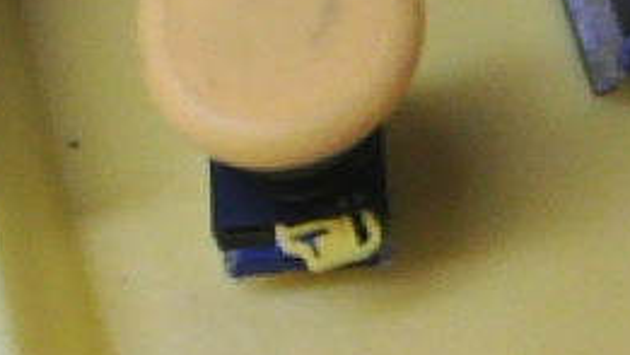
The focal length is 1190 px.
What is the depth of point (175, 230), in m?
0.230
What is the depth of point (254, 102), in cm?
15.3
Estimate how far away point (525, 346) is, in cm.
21.5
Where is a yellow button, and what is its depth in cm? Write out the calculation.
Pixel: (281, 10)
Endpoints: (138, 32), (421, 32)
Apparent size = 421 - 138 = 283 px
Real size ≈ 3.7 cm
Distance from the camera = focal length · real size / apparent size = 1190 · 3.7 / 283 = 15.6 cm
